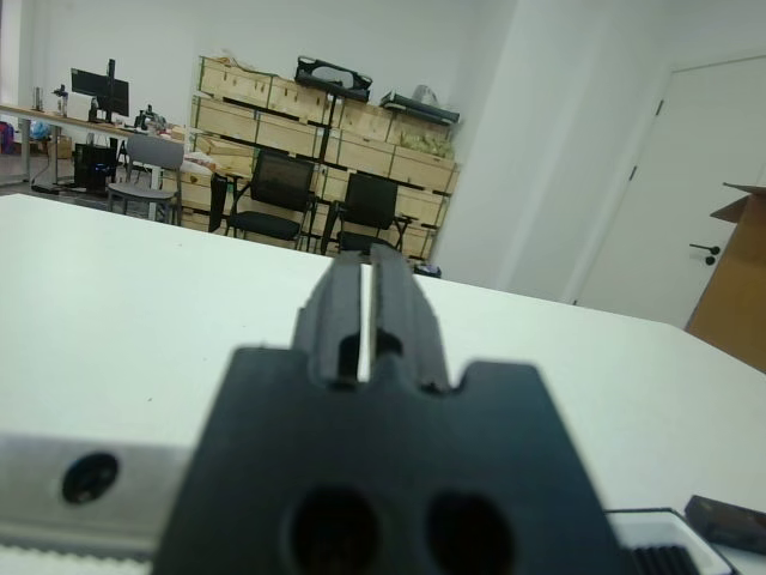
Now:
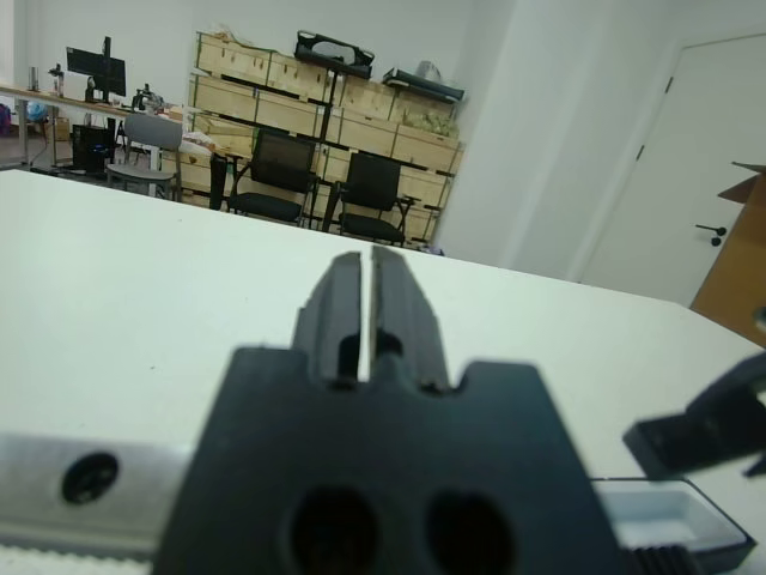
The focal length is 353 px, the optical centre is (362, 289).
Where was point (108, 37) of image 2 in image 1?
[112, 60]
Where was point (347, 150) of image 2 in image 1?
[346, 170]
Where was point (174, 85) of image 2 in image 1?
[176, 107]
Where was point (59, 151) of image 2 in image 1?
[61, 169]
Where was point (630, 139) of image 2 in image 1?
[622, 160]
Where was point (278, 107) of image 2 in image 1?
[278, 128]
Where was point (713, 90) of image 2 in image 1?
[704, 112]
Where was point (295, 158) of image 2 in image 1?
[294, 178]
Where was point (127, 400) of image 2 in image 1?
[125, 434]
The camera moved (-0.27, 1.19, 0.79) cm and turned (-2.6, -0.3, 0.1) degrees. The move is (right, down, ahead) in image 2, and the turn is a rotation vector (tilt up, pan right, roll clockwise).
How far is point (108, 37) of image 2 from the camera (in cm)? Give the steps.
Match in image 1: (112, 60)
Lens distortion: small
Corrected for the turn = (112, 60) rotated by (2.6, 0.3, -0.1) degrees = (107, 38)
Disparity in x = 107 - 108 = -1 px, too small to triangulate
Depth ≈ 271.9 cm
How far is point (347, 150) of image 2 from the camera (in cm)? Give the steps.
Match in image 1: (346, 170)
Lens distortion: small
Corrected for the turn = (346, 170) rotated by (2.6, 0.3, -0.1) degrees = (347, 152)
Disparity in y = 152 - 150 = 2 px, too small to triangulate
Depth ≈ 255.2 cm
